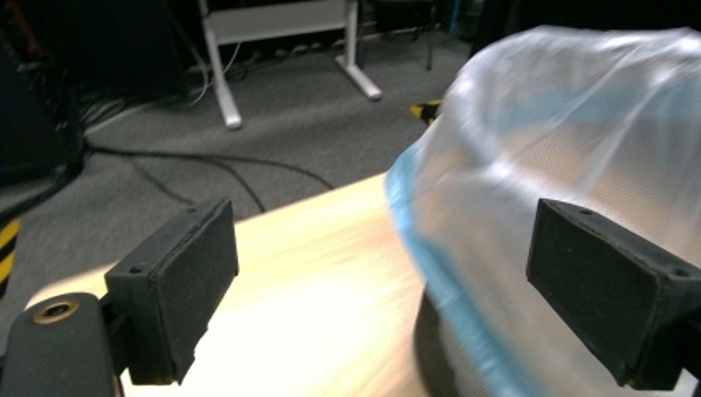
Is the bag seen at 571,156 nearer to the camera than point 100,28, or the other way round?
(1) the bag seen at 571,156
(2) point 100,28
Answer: 1
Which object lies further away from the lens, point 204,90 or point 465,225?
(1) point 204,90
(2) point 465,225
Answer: 1
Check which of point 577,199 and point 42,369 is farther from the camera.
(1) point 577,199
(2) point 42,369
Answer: 1
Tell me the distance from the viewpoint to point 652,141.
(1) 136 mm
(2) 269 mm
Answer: 2
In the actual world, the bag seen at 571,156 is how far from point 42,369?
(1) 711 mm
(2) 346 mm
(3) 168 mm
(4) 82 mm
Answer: 2
